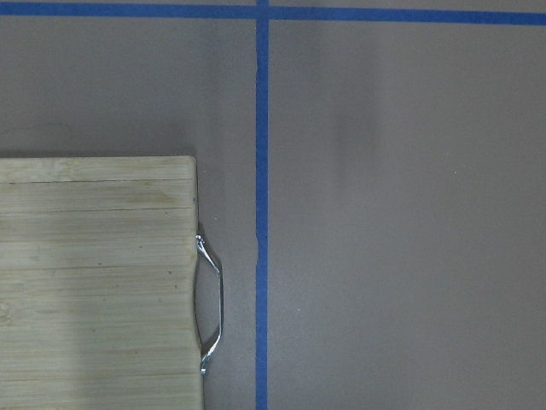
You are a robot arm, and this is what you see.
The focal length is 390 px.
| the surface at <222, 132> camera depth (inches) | 13 |
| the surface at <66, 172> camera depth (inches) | 12 |
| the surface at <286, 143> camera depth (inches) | 13 |
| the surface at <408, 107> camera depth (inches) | 13 |
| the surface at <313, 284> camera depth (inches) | 13 |
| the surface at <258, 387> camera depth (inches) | 14 |
